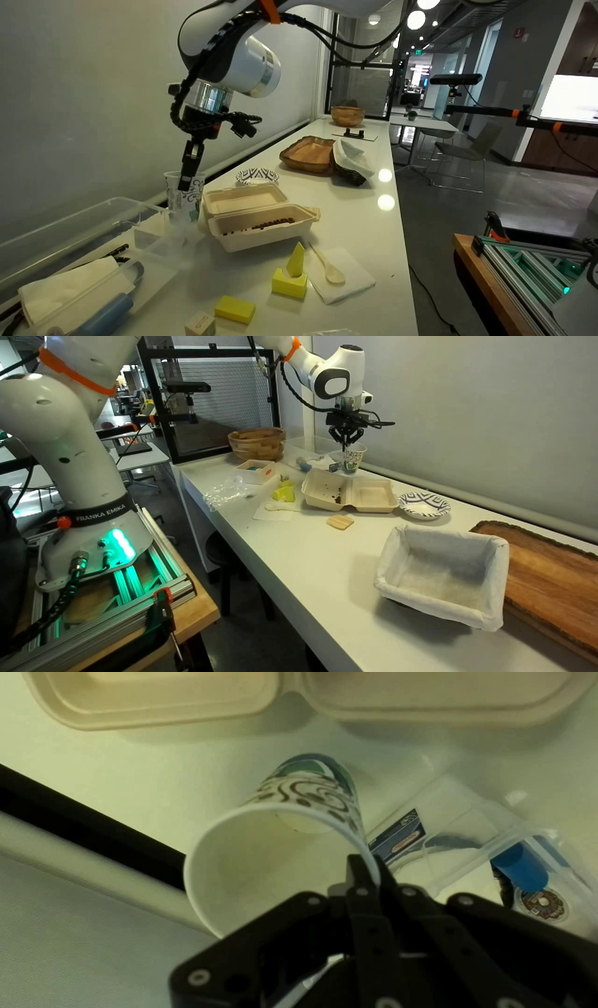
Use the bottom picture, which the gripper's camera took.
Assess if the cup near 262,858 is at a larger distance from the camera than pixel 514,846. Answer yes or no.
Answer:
no
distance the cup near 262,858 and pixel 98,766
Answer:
15.4 centimeters
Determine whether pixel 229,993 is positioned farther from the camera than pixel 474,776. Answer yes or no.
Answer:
no
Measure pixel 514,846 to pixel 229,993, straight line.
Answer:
31.0 centimeters
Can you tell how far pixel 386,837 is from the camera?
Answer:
29.3 centimeters
